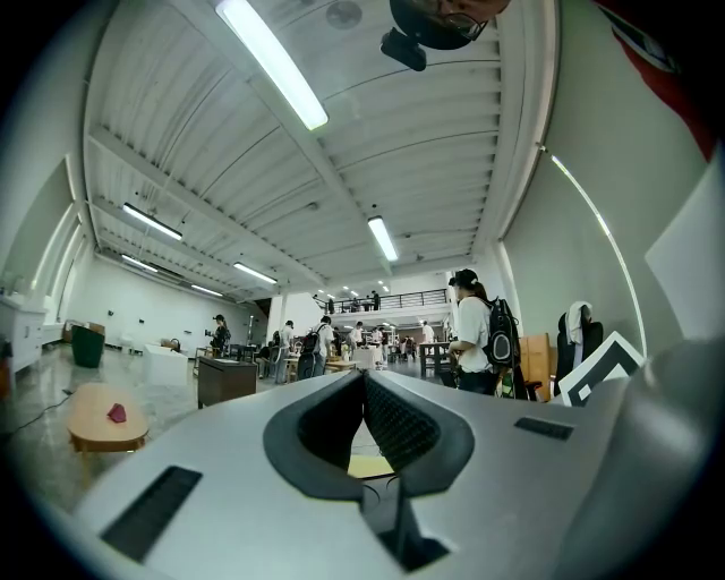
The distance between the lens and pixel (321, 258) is 391 centimetres.
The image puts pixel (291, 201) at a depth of 227 centimetres.
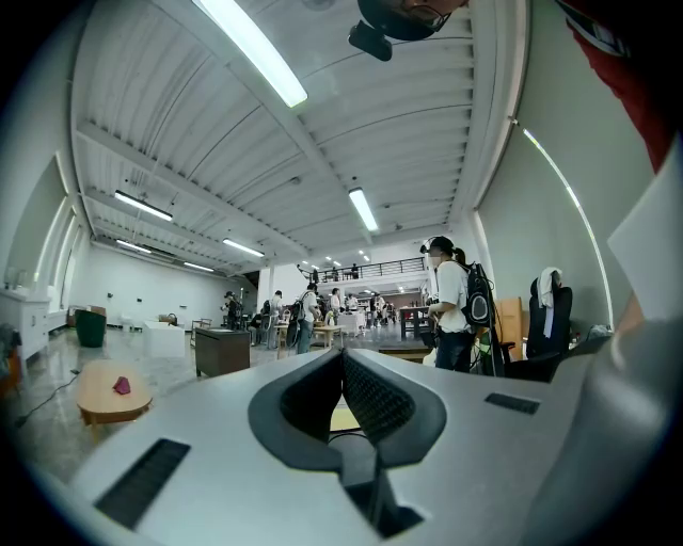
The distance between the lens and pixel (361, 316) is 430 centimetres.
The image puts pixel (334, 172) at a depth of 221 centimetres.
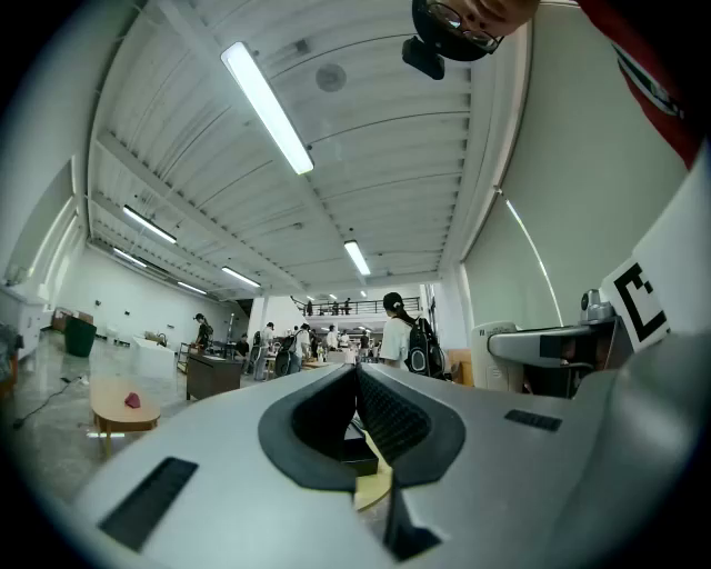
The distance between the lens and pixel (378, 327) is 442 centimetres.
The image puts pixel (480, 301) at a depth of 257 centimetres.
